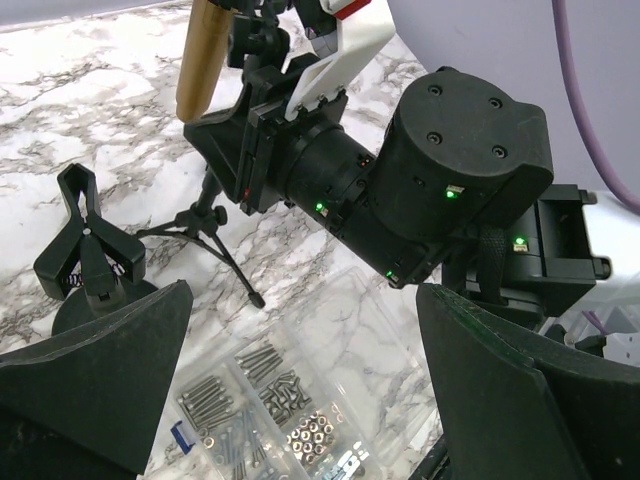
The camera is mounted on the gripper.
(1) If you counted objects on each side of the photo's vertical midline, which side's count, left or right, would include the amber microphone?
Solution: left
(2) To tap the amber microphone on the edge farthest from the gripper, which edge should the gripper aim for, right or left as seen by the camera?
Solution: left
